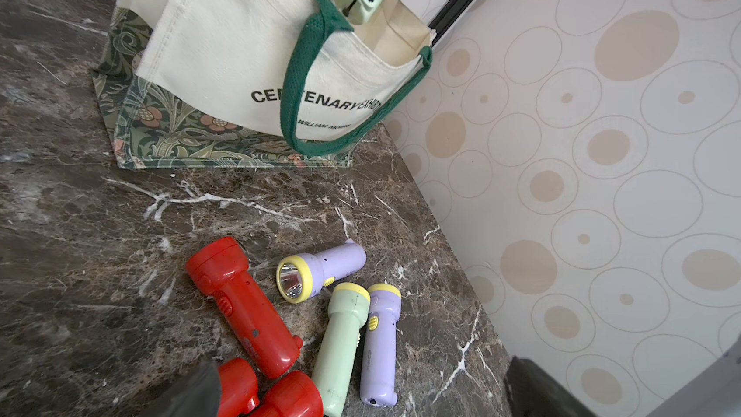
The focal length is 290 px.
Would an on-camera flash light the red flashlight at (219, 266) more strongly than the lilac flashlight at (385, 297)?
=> yes
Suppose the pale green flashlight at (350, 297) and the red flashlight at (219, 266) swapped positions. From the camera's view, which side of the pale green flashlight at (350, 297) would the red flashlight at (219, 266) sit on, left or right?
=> right
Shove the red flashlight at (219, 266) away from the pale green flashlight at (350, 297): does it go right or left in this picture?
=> left
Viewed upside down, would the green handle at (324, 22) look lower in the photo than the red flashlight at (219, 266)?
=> yes
